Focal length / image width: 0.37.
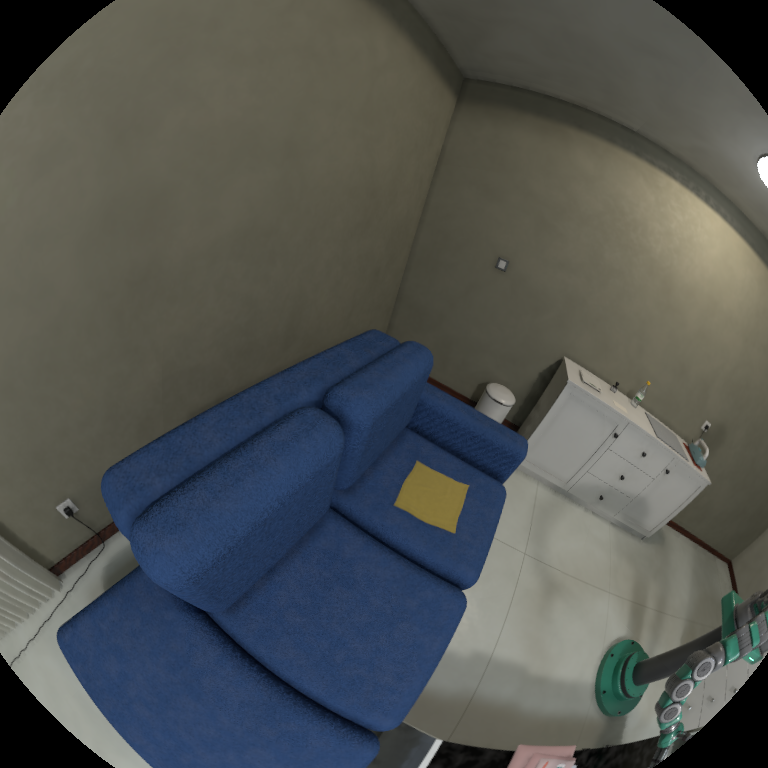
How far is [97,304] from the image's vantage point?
1.638 ft

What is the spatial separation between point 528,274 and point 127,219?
216.2 centimetres

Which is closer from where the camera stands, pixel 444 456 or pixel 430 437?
pixel 444 456

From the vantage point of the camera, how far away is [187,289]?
0.782 m

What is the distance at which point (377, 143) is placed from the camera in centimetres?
110.5

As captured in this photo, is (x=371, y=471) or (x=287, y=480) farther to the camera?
(x=371, y=471)

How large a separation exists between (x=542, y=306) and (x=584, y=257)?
486mm

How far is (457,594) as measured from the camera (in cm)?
74.2

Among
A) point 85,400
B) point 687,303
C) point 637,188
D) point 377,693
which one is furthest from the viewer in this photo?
point 687,303

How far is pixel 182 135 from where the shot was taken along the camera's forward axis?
436 millimetres

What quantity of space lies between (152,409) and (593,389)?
230.5 cm

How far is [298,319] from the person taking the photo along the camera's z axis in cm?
141.6

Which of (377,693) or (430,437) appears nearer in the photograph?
(377,693)

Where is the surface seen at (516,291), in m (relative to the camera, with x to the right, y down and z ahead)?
(0.952, -0.664, 1.804)

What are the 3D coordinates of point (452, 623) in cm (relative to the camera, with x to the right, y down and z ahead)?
(21.8, 76.2, 65.4)

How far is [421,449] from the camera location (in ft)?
4.163

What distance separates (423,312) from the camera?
7.394ft

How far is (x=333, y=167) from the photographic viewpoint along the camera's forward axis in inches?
39.62

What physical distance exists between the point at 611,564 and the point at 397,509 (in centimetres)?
178.4

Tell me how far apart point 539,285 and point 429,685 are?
2367mm

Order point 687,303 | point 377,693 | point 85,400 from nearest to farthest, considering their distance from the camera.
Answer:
1. point 377,693
2. point 85,400
3. point 687,303

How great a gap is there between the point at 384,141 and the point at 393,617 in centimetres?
206.6

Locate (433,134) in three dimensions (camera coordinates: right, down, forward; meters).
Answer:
(0.343, -1.730, 1.401)
